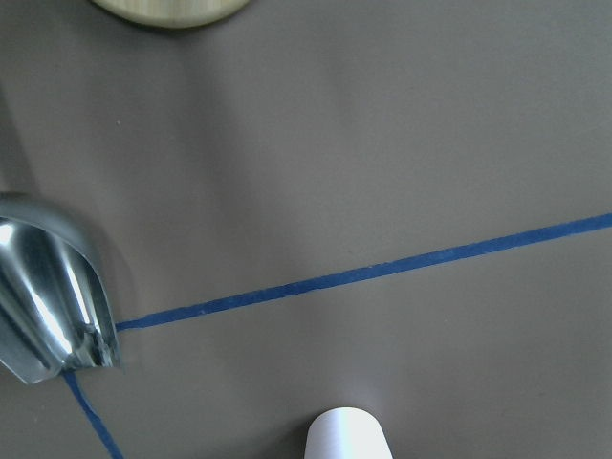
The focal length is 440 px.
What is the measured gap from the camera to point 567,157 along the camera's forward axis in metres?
0.26

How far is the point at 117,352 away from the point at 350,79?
0.794ft

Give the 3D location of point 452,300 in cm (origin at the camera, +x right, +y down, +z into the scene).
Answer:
(9.9, 5.0, 30.1)

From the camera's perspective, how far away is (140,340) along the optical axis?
0.31m

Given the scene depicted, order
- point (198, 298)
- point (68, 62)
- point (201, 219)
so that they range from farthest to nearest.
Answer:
point (198, 298), point (201, 219), point (68, 62)

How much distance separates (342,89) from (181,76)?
88 millimetres

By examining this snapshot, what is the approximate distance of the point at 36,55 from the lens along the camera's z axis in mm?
233

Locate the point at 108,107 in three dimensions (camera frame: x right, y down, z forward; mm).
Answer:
(-110, -67, 245)

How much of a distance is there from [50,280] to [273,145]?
0.16m

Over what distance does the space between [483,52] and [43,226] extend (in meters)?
0.25

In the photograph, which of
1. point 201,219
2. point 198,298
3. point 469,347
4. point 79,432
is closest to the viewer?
point 201,219

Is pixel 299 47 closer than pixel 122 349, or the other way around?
pixel 299 47

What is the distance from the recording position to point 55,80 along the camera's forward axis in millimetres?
238

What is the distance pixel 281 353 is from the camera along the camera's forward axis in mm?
317

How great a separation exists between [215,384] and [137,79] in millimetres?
217

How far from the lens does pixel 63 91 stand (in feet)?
0.79

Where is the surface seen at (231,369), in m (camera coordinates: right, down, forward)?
(-0.055, 0.103, 0.322)

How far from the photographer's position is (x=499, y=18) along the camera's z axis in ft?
0.76

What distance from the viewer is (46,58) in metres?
0.23

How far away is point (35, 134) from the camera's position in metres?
0.25

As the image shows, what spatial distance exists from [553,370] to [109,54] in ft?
1.19

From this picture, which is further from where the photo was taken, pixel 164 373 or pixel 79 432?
pixel 79 432

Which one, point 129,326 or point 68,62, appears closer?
point 68,62
